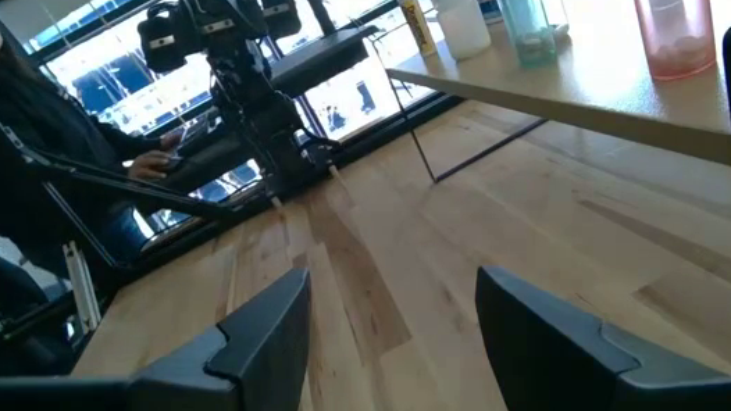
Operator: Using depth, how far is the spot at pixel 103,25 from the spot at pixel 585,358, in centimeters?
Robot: 343.1 cm.
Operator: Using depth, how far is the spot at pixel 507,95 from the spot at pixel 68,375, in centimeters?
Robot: 59.3 cm.
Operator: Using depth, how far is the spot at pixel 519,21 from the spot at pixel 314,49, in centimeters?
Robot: 97.3 cm.
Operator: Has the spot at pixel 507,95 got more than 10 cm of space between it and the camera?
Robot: Yes.
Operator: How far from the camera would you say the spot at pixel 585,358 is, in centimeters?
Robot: 6.4 cm.
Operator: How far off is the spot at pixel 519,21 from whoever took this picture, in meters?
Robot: 0.258 m.
